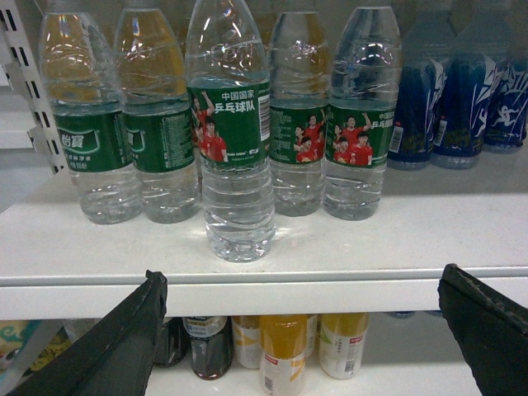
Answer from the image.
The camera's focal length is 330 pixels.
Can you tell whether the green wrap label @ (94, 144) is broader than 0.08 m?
no
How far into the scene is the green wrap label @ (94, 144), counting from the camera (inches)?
11.9 in
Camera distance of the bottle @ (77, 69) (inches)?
10.9 in
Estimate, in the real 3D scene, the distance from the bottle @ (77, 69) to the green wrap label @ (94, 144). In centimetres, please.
6.5 cm
